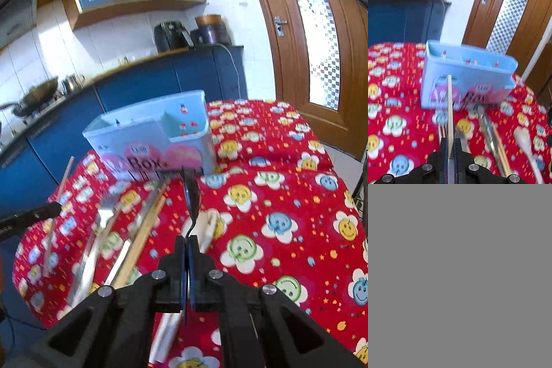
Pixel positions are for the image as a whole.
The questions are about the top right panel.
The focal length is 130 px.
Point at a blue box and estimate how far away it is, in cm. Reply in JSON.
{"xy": [467, 77], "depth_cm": 20.1}
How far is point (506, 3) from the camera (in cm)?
99.8
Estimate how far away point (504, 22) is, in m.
1.158
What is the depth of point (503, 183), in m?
0.066
